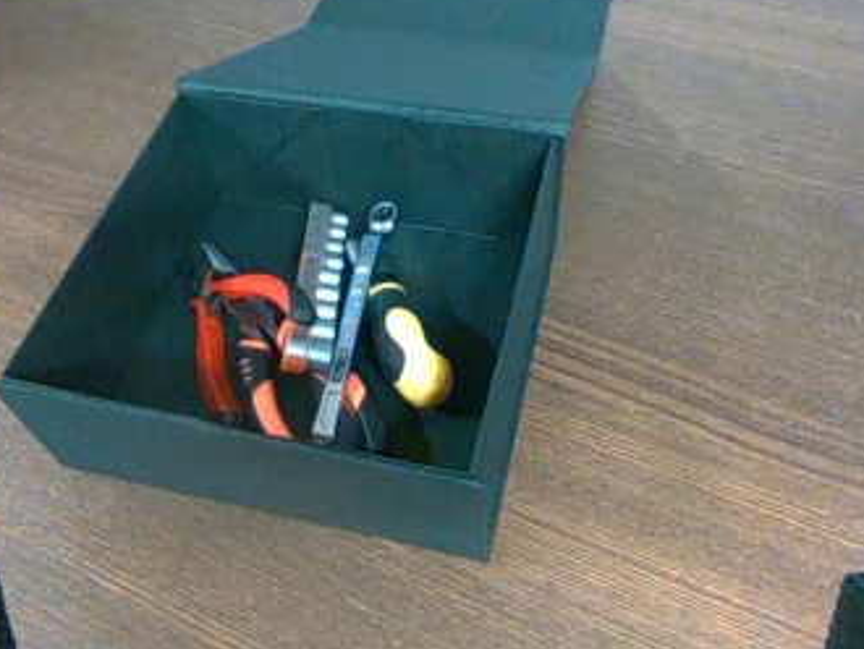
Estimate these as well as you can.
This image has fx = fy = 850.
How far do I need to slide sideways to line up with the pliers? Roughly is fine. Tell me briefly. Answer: About 82 millimetres to the left.
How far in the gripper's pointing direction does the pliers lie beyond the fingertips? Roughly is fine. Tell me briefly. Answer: Around 308 millimetres to go.
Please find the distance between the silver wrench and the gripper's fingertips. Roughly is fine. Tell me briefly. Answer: Estimated at 355 millimetres.
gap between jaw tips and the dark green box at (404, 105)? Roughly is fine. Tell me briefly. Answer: Around 343 millimetres to the dark green box.
